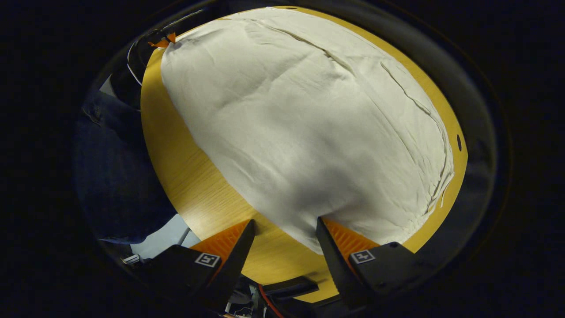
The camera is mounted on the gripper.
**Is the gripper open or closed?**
Open

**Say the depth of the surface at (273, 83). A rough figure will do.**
Close to 13 cm.

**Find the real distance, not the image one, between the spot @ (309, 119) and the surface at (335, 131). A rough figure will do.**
It's about 3 cm.

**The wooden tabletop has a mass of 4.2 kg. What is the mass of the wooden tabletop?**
4.2 kg

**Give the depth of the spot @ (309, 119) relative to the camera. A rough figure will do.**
Somewhere near 13 cm.

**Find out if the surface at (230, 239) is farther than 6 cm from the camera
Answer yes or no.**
Yes.

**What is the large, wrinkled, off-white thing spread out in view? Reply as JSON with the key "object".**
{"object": "cloth"}

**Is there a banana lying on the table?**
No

